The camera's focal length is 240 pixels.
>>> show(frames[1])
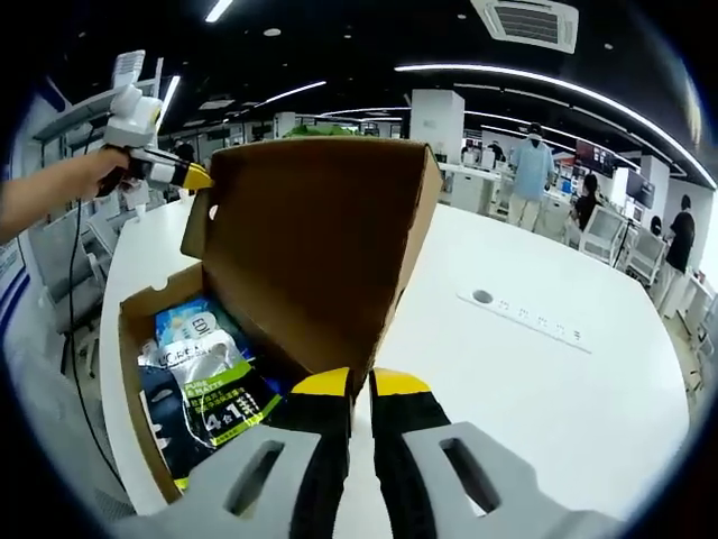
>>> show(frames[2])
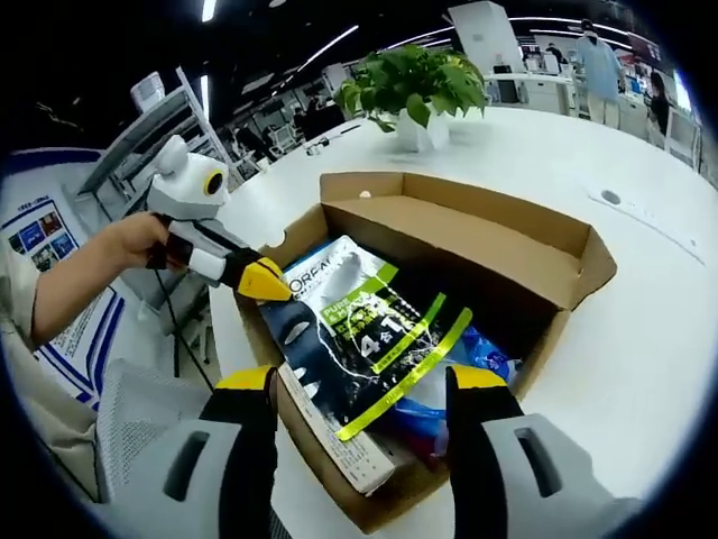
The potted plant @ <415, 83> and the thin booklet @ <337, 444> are 23in apart.
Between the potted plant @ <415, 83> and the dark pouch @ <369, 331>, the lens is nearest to the dark pouch.
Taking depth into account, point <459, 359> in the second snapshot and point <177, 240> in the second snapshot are 10in apart.
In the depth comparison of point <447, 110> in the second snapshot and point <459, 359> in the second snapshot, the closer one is point <459, 359> in the second snapshot.
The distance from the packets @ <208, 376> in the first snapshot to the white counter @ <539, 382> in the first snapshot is 15in.
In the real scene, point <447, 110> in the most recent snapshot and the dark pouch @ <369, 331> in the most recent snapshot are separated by 20in, point to point.
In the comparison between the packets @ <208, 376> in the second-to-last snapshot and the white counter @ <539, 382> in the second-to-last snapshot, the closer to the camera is the packets.
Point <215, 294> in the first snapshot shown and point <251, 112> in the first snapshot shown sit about 270in from each other.
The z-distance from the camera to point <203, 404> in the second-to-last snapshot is 6in.
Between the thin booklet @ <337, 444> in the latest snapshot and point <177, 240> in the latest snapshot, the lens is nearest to the thin booklet @ <337, 444> in the latest snapshot.
